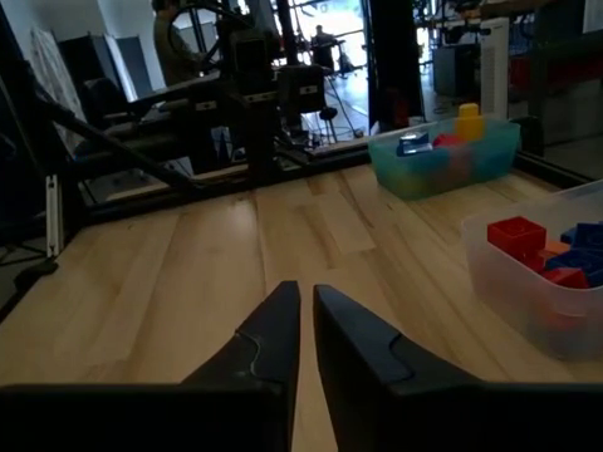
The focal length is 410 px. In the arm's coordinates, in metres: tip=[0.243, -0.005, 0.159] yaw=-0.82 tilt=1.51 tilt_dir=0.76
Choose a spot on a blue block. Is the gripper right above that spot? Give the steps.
Blue block: pixel (599, 237)
Where the gripper would land: below the image
Error right in the image: about 0.227 m
Error up in the image: about 0.198 m
Image right, in the arm's axes = (cos(yaw), sin(yaw)) = (cos(-0.82), sin(-0.82)) = (0.682, -0.731)
Image up, in the arm's axes = (-sin(yaw), cos(yaw)) = (0.731, 0.682)
Move = error right * image right + error up * image up = 0.227 * (0.682, -0.731) + 0.198 * (0.731, 0.682) = (0.300, -0.031) m
Goal = tip + move = (0.243, -0.005) + (0.300, -0.031) = (0.543, -0.036) m
Distance to move = sqrt(0.300^2 + (-0.031)^2) = 0.302 m
Lined up (within 0.02 m)? 0.302 >= 0.02, so no
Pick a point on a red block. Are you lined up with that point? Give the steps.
Red block: pixel (515, 234)
Where the gripper would land: below the image
Error right in the image: about 0.176 m
Error up in the image: about 0.225 m
Image right, in the arm's axes = (cos(yaw), sin(yaw)) = (cos(-0.82), sin(-0.82)) = (0.682, -0.731)
Image up, in the arm's axes = (-sin(yaw), cos(yaw)) = (0.731, 0.682)
Move = error right * image right + error up * image up = 0.176 * (0.682, -0.731) + 0.225 * (0.731, 0.682) = (0.285, 0.025) m
Goal = tip + move = (0.243, -0.005) + (0.285, 0.025) = (0.528, 0.020) m
Distance to move = sqrt(0.285^2 + 0.025^2) = 0.286 m
Lined up (within 0.02 m)? 0.286 >= 0.02, so no
